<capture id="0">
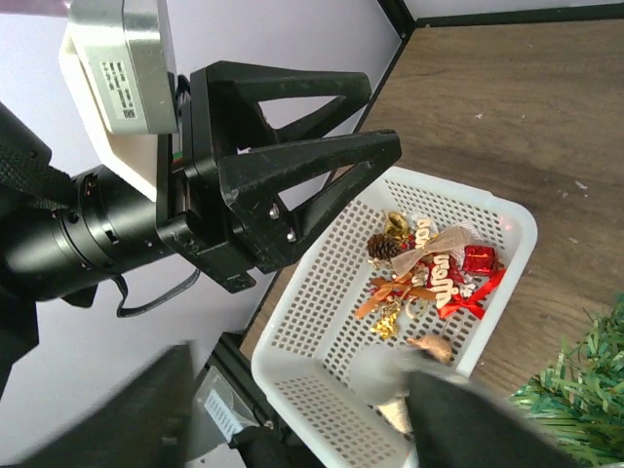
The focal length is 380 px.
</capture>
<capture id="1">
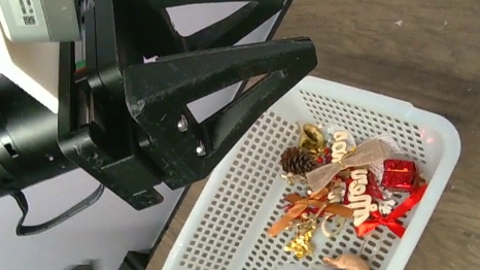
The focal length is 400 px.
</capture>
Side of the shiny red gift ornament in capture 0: right.
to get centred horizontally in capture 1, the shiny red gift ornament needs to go left.
